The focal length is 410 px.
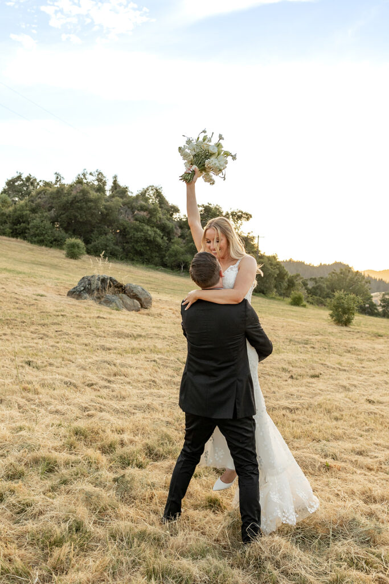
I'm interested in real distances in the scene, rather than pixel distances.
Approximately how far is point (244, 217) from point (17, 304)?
40.8 metres

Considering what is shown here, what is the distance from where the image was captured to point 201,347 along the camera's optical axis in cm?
252

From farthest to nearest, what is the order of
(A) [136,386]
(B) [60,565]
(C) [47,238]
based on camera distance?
(C) [47,238] → (A) [136,386] → (B) [60,565]

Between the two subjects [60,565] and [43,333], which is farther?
[43,333]

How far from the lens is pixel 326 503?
316 centimetres

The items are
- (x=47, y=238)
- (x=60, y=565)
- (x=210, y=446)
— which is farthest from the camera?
(x=47, y=238)

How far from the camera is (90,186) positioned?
41750 millimetres

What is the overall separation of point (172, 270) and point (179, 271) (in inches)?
29.0

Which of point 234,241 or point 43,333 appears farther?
point 43,333

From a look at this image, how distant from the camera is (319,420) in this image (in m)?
5.36

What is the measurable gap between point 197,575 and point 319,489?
5.36 feet

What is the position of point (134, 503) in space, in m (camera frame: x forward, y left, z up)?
(3.07, 0.46, -1.60)

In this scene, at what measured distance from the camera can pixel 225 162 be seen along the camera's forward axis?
320 centimetres

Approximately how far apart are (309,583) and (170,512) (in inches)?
38.4

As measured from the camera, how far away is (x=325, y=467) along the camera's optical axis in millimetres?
3990

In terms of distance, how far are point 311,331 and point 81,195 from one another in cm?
2917

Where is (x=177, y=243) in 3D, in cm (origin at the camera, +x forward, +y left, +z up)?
(4247, 173, 511)

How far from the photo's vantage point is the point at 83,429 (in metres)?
4.31

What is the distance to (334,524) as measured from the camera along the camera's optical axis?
114 inches

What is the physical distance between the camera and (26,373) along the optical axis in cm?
592

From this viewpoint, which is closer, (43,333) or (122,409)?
(122,409)

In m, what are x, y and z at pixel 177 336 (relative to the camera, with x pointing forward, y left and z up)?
(10.30, 0.42, -1.12)

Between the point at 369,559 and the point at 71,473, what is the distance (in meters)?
2.33
